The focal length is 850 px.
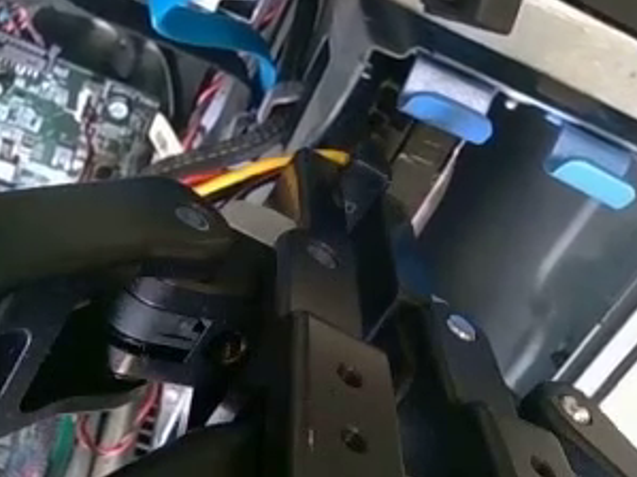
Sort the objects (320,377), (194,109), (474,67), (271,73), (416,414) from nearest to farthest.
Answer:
(320,377)
(416,414)
(474,67)
(271,73)
(194,109)

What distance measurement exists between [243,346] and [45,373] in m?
0.026

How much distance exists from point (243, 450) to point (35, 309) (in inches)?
1.09

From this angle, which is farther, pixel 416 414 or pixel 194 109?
pixel 194 109

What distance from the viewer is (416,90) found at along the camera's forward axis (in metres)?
0.143

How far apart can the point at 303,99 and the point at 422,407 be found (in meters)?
0.085

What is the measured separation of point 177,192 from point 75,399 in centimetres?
3.0

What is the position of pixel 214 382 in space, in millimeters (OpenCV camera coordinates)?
(-14, 19, 113)

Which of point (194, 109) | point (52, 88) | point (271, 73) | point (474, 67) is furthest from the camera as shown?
point (52, 88)

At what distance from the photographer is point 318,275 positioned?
0.113m

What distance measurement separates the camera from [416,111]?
0.145 metres

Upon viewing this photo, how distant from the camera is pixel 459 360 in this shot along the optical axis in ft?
0.370

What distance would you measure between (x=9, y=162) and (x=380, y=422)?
0.812ft

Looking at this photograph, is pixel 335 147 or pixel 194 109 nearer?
pixel 335 147

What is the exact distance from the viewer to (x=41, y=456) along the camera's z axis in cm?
29.1

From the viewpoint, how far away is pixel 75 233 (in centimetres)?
9.5

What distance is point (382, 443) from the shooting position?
0.085m

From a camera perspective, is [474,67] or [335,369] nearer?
[335,369]

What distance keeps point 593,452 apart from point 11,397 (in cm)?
7.2

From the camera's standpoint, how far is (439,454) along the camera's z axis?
10.2 cm

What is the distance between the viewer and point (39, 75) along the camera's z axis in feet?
0.932

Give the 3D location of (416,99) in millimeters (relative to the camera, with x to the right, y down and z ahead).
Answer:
(16, -23, 142)

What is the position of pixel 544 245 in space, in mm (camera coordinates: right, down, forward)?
(54, 2, 201)
